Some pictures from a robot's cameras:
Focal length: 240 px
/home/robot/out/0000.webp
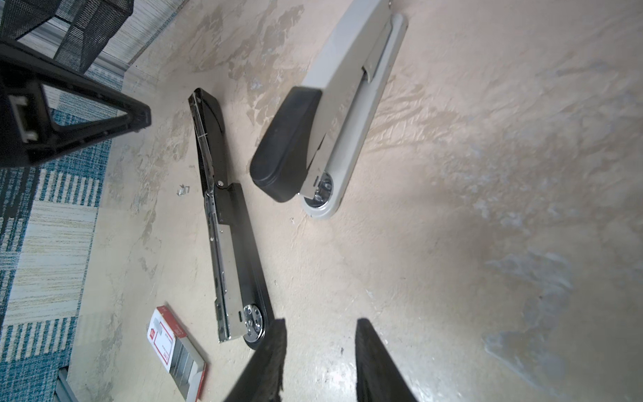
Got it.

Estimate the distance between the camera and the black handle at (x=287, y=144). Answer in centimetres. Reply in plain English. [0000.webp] The depth is 13 centimeters.
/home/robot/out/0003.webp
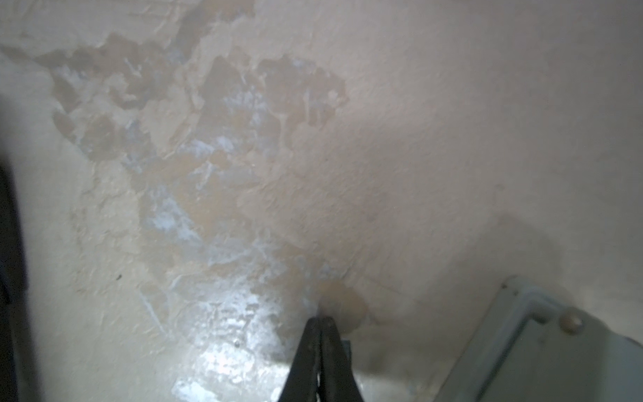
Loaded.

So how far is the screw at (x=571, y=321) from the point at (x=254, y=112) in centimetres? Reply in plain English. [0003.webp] 13 centimeters or so.
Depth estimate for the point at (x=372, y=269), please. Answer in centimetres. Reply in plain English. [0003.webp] 10 centimeters, roughly.
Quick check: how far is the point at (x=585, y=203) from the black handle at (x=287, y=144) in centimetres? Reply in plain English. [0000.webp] Straight line: 15 centimeters.
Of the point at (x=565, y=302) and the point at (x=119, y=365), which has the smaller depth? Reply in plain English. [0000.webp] It looks like the point at (x=565, y=302) is nearer.
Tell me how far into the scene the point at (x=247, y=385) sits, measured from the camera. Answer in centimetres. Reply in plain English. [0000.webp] Estimated at 6 centimeters.
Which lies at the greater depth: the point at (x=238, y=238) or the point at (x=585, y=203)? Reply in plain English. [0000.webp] The point at (x=238, y=238), it's more distant.
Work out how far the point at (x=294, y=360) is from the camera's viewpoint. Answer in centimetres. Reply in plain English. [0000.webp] It's roughly 19 centimeters from the lens.
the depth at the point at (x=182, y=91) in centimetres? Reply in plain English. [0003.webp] Roughly 10 centimeters.
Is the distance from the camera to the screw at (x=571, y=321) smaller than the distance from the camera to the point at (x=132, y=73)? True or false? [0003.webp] true
